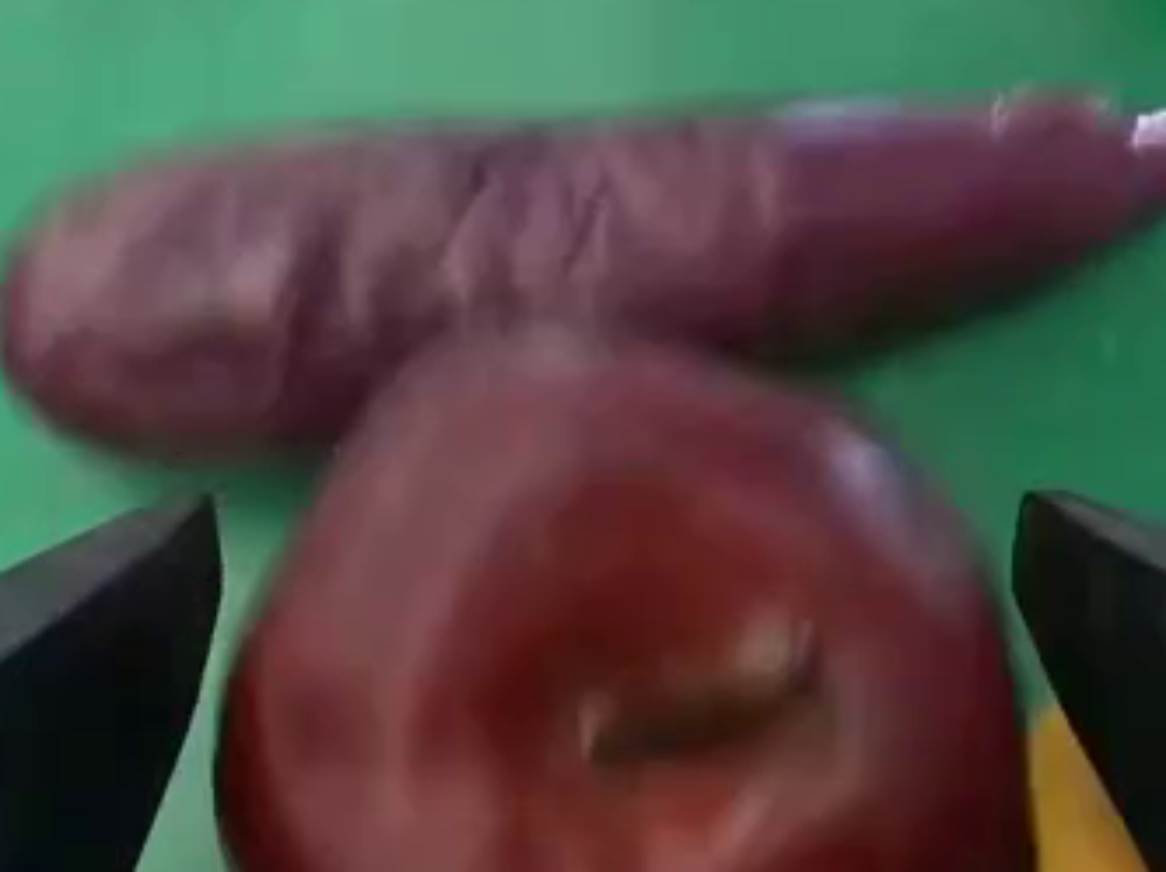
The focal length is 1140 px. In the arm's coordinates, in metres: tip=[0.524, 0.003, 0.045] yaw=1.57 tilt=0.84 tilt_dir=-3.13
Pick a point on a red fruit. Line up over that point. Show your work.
Red fruit: pixel (621, 667)
Going straight down, the gripper lands at: (622, 562)
Error right in the picture ~ -0.003 m
Error up in the picture ~ -0.016 m
Picture right, in the arm's axes = (cos(yaw), sin(yaw)) = (cos(1.57), sin(1.57)) = (0.001, 1.000)
Picture up, in the arm's axes = (-sin(yaw), cos(yaw)) = (-1.000, 0.001)
Move = error right * picture right + error up * picture up = -0.003 * (0.001, 1.000) + (-0.016) * (-1.000, 0.001) = (0.016, -0.003) m
Goal = tip + move = (0.524, 0.003) + (0.016, -0.003) = (0.540, 0.000) m
Length of the move = sqrt(0.016**2 + (-0.003)**2) = 0.016 m
Lined up to begin with (within 0.02 m)? 0.016 < 0.02, so yes
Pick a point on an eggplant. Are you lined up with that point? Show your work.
Eggplant: pixel (579, 253)
Going straight down, the gripper lands at: (622, 562)
Error right in the picture ~ -0.003 m
Error up in the picture ~ 0.037 m
Picture right, in the arm's axes = (cos(yaw), sin(yaw)) = (cos(1.57), sin(1.57)) = (0.001, 1.000)
Picture up, in the arm's axes = (-sin(yaw), cos(yaw)) = (-1.000, 0.001)
Move = error right * picture right + error up * picture up = -0.003 * (0.001, 1.000) + 0.037 * (-1.000, 0.001) = (-0.037, -0.003) m
Goal = tip + move = (0.524, 0.003) + (-0.037, -0.003) = (0.487, 0.000) m
Length of the move = sqrt((-0.037)**2 + (-0.003)**2) = 0.037 m
Lined up (within 0.02 m)? 0.037 >= 0.02, so no
